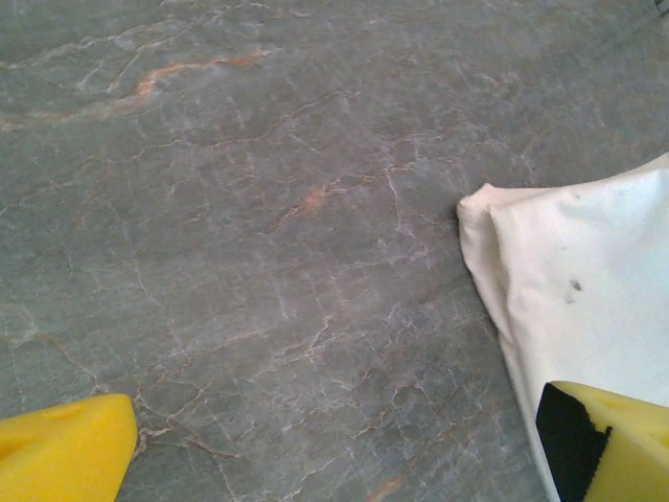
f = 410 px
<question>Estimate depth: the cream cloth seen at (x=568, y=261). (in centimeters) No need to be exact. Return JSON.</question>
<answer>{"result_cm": 28}</answer>
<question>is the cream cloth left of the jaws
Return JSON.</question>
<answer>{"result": false}</answer>
